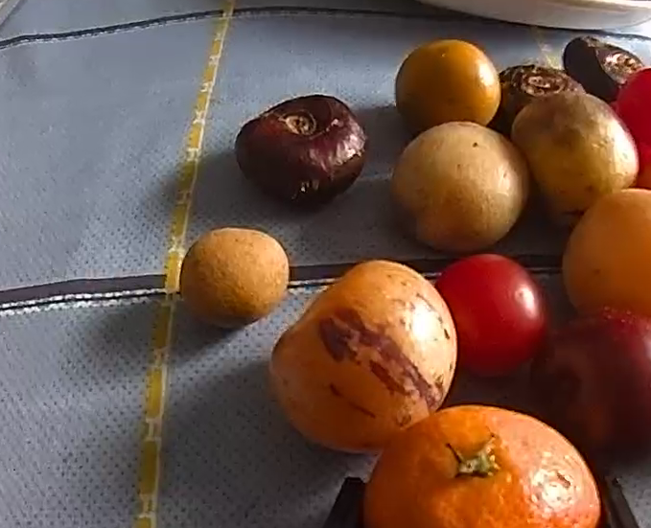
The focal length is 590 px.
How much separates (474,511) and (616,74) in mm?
208

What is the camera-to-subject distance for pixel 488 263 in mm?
146

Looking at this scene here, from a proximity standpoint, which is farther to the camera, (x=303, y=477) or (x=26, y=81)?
(x=26, y=81)

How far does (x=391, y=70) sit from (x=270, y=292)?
0.136 m

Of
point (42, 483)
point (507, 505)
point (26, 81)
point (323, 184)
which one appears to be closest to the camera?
point (507, 505)

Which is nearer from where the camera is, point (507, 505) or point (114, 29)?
point (507, 505)

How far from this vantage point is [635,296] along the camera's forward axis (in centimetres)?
13.7

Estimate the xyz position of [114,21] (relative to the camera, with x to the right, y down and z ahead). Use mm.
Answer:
(-116, -126, 277)

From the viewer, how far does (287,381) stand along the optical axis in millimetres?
121

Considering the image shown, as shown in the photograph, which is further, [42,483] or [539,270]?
[539,270]

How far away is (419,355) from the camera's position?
113mm

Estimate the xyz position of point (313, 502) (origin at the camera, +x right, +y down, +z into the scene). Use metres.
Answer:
(-0.004, 0.054, 0.127)

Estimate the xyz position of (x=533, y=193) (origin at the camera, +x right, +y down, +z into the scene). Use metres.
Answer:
(0.064, -0.023, 0.176)

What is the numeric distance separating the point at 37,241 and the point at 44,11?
0.189m

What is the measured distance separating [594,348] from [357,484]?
0.196 ft

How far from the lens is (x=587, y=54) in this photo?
0.756 ft

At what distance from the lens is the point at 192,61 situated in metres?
0.247

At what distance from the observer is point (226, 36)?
261 millimetres

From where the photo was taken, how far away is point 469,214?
16.2 cm

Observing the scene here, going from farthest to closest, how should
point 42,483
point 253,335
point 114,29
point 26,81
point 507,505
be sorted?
1. point 114,29
2. point 26,81
3. point 253,335
4. point 42,483
5. point 507,505

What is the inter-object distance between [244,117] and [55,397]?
0.402 ft

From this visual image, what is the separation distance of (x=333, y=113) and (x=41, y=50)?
17.8cm

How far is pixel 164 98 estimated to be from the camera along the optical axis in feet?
0.753
